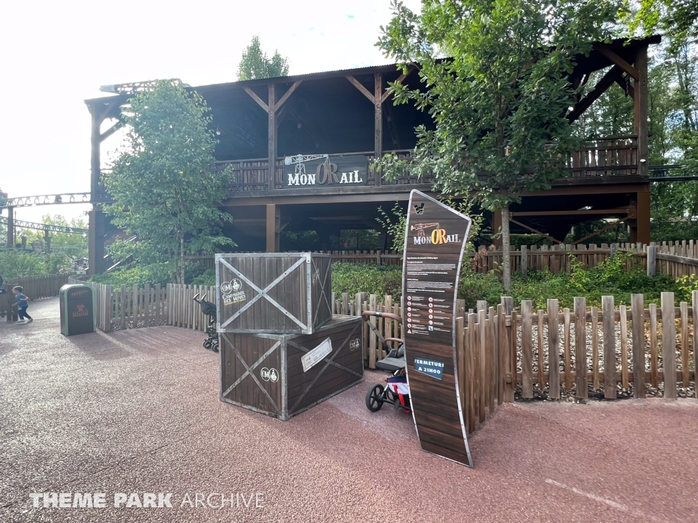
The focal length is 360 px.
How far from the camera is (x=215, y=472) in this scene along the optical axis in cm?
328

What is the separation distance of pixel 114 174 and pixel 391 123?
11.6 metres

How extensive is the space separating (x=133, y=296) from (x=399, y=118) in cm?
1383

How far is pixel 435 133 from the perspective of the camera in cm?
934

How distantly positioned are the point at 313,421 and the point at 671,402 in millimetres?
4560

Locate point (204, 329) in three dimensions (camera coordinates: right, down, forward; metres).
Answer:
(-3.89, 1.85, 9.77)

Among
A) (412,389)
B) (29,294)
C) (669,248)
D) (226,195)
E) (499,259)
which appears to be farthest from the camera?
(29,294)

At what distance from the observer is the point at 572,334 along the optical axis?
6785 mm

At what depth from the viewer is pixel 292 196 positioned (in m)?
13.5

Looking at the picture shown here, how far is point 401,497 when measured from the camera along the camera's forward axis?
2885 mm

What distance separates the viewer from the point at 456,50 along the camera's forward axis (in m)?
7.98

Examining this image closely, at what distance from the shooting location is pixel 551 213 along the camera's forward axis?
12.5 m

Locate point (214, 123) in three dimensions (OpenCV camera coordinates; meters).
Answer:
(-6.74, -6.91, 18.14)

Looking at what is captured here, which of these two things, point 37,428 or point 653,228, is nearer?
point 37,428

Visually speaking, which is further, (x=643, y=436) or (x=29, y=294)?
(x=29, y=294)

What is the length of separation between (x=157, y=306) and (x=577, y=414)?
1034 cm

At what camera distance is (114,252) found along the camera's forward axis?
41.7 feet

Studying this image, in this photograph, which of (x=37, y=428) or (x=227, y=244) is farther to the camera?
(x=227, y=244)

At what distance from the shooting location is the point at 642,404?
457 centimetres

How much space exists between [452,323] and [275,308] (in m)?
2.41

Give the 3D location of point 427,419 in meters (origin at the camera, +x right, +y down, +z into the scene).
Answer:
(0.78, 1.55, 3.57)

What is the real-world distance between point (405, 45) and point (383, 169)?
144 inches

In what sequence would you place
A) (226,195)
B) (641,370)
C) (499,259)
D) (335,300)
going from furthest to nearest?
1. (226,195)
2. (499,259)
3. (335,300)
4. (641,370)
